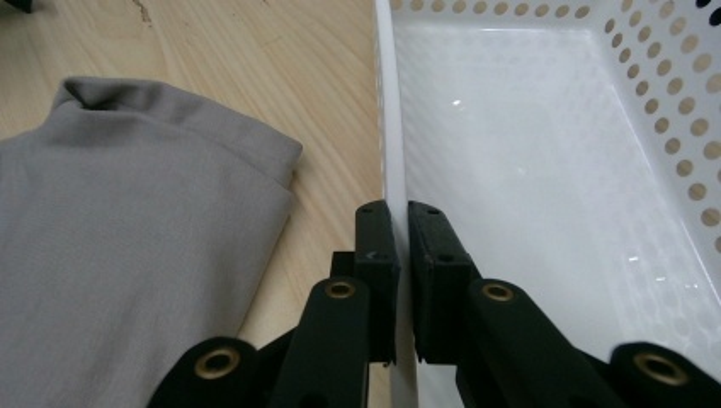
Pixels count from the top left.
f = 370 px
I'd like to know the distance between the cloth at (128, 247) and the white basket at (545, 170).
21.1 cm
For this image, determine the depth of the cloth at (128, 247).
14.9 cm
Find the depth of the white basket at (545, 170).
20.9 cm
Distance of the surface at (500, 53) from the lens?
24.8 cm
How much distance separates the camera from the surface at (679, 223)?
19.4 cm
